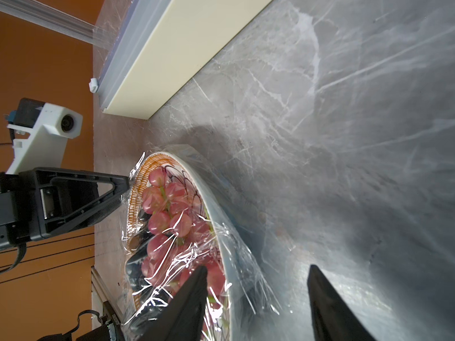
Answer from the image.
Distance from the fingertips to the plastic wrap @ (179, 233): 4 inches.
